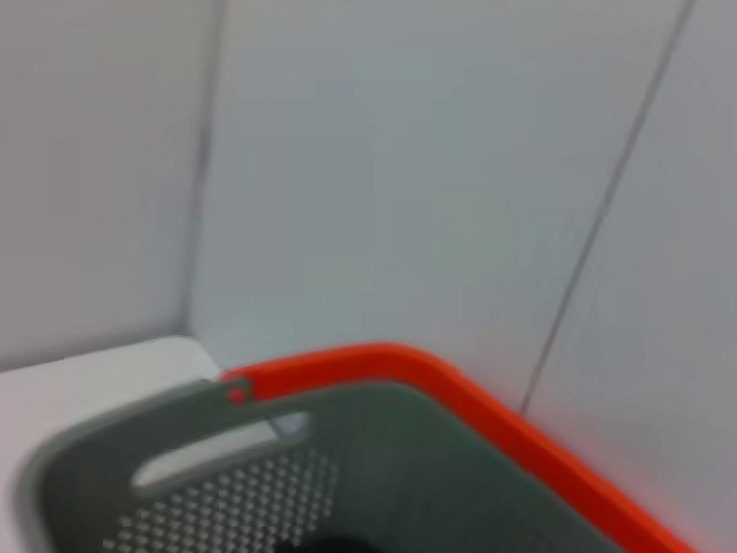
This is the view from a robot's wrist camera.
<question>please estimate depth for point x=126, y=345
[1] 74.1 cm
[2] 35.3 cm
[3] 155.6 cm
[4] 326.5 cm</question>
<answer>[1]</answer>
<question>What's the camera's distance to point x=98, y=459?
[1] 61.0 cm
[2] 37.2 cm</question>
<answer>[2]</answer>
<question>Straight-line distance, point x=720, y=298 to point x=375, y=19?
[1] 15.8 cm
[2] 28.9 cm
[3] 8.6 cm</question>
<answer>[2]</answer>
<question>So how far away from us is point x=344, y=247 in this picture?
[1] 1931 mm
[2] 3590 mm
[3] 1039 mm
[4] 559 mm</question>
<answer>[4]</answer>
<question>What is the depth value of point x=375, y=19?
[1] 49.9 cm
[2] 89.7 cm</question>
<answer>[1]</answer>
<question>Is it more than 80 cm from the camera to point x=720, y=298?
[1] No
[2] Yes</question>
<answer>[1]</answer>
